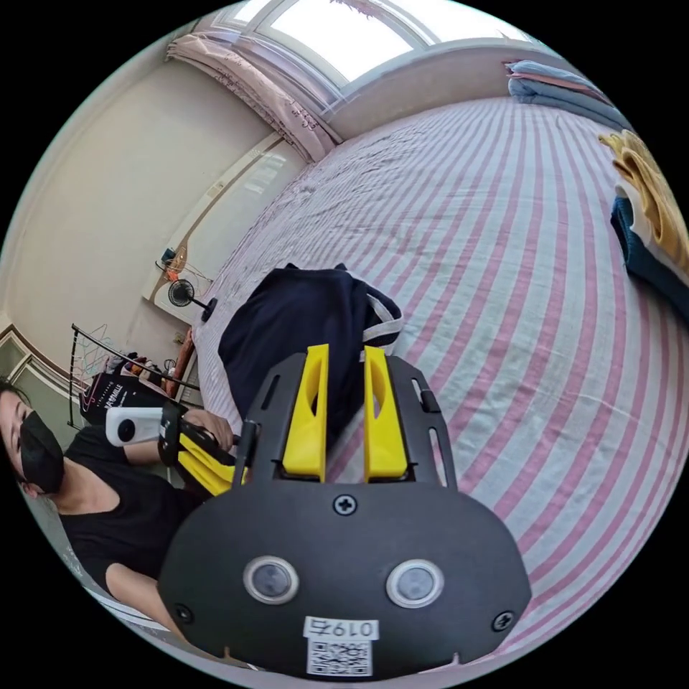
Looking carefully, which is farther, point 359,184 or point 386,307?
point 359,184

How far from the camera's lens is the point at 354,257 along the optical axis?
0.383 meters

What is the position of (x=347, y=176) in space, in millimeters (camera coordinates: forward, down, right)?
(702, -770, 3)

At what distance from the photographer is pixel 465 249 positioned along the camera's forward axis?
0.740ft

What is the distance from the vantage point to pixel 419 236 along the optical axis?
0.956 feet

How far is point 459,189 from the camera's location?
0.271 meters

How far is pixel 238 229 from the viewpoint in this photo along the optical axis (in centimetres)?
155.1

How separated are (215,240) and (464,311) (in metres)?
2.087

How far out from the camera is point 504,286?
0.176 meters

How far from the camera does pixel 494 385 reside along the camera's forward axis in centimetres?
15.2

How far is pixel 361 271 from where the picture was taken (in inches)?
13.62

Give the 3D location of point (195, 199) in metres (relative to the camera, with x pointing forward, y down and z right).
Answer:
(1.235, -1.394, -1.418)

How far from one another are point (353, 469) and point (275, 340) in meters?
0.295

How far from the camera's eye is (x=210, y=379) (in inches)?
26.79

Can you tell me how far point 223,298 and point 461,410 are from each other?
138.4 centimetres

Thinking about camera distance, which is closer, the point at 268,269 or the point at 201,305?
the point at 268,269

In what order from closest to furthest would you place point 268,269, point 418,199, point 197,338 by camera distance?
point 418,199, point 268,269, point 197,338

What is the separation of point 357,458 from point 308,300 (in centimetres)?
28.5

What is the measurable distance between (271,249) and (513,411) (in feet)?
3.467

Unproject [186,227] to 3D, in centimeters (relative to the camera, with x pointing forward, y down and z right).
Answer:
(128.4, -111.0, -146.7)

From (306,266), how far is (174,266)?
1.736 m

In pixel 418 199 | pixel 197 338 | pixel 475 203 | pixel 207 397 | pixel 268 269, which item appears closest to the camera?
pixel 475 203
